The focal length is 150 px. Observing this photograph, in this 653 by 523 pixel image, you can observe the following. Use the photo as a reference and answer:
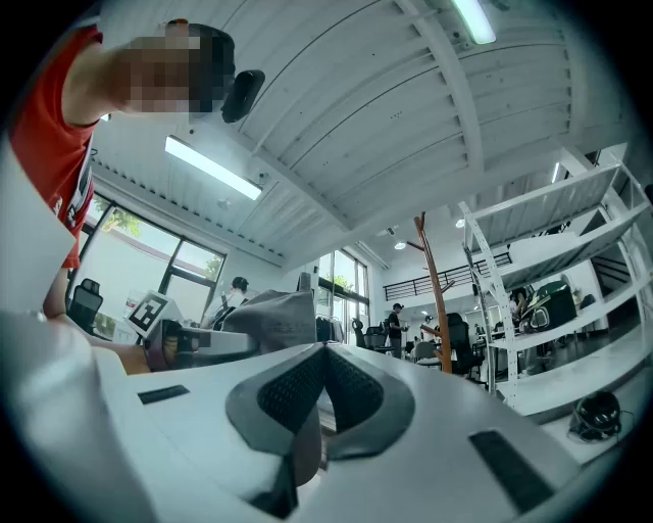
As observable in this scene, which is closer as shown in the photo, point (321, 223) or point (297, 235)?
point (321, 223)

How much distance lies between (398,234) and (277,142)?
5.624 meters

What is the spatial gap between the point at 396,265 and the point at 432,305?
2.456 m

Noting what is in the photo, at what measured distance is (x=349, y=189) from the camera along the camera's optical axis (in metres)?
1.950

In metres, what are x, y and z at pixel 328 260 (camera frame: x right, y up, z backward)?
(0.028, 0.049, -5.385)

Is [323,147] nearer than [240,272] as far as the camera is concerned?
Yes

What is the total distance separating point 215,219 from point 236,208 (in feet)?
2.045

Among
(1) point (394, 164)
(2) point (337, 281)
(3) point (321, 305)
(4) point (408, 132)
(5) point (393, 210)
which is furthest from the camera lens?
(2) point (337, 281)

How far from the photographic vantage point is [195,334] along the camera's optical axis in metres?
0.139

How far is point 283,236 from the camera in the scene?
9.676 ft

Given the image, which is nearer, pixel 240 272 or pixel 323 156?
pixel 323 156

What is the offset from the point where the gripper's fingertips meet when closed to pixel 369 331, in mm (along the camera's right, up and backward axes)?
(921, -1429, -2975)

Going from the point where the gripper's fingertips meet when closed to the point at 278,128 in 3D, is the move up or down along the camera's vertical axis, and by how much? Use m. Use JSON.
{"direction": "up", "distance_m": 1.455}

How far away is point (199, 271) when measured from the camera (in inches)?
102.95

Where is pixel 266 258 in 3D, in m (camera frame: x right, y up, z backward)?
(-1.371, 0.079, -3.359)

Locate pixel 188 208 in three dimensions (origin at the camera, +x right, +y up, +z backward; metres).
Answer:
(-2.596, 1.001, -2.214)

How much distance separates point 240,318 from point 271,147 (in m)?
1.945

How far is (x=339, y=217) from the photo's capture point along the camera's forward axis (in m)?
2.248

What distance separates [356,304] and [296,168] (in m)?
5.492

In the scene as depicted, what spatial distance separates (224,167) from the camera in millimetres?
1278

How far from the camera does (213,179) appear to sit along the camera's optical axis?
69.19 inches

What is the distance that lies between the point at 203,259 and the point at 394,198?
370.6 cm

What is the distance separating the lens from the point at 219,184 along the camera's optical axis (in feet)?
6.051

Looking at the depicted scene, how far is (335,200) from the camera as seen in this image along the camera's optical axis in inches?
83.77

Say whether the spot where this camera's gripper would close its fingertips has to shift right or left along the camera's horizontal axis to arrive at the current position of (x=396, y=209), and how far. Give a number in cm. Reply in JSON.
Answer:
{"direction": "right", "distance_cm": 95.0}

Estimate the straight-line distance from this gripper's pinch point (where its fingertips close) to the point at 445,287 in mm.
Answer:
680

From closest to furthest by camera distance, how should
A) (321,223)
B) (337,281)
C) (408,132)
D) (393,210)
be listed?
(408,132) < (393,210) < (321,223) < (337,281)
